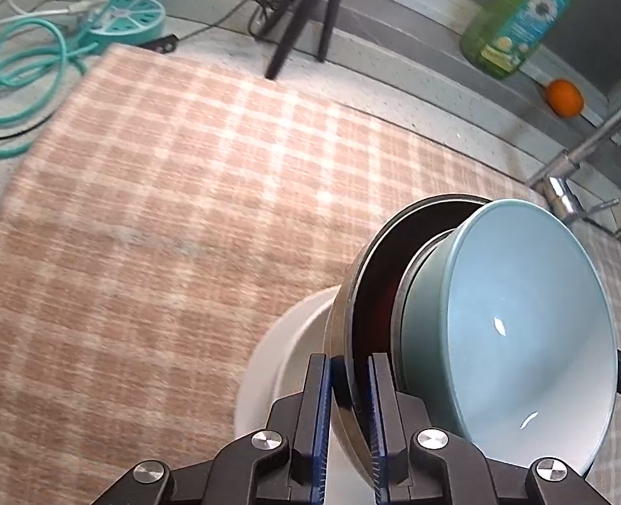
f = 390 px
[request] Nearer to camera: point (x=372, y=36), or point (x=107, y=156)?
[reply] Point (x=107, y=156).
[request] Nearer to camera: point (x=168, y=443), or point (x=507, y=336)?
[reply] Point (x=507, y=336).
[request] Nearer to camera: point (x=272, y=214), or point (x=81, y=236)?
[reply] Point (x=81, y=236).
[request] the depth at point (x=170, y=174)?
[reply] 28.6 centimeters.
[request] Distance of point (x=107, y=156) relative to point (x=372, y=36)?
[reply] 38.7 centimeters.
